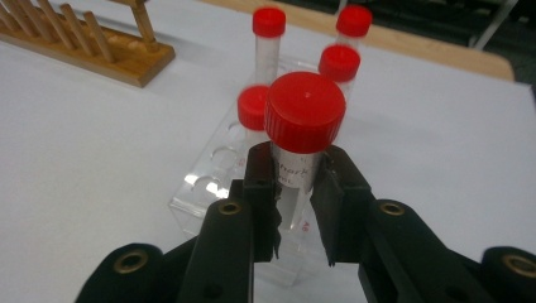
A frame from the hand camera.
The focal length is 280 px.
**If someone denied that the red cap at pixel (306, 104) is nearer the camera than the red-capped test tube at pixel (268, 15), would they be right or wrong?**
wrong

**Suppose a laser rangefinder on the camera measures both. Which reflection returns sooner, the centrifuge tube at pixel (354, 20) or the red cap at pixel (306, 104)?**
the red cap

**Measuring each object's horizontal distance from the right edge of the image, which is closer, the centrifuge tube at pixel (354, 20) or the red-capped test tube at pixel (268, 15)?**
the centrifuge tube

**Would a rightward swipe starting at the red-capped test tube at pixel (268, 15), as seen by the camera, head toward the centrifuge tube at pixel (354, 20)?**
yes

